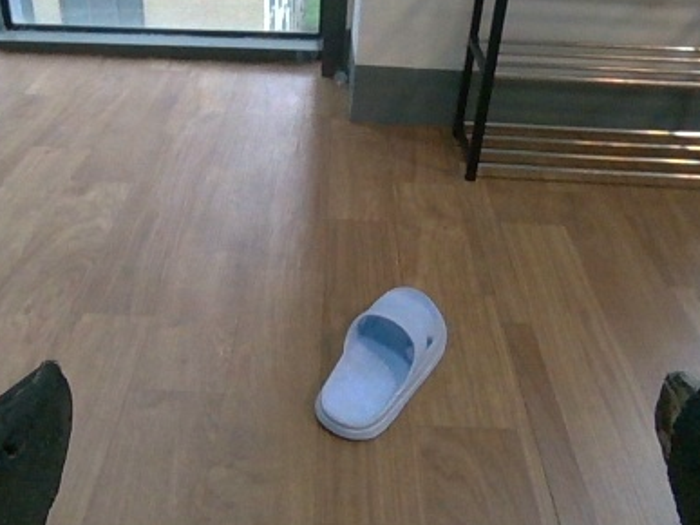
Prompt: What does the light blue slide sandal at pixel 395,343 measure across? In inches, please. No need to be exact.
Response: The real width of the light blue slide sandal at pixel 395,343 is roughly 4 inches.

Prompt: In this picture, how far from the camera is the light blue slide sandal at pixel 395,343? In inches, please. No need to be exact.
Response: By my estimate, the light blue slide sandal at pixel 395,343 is 31 inches from the camera.

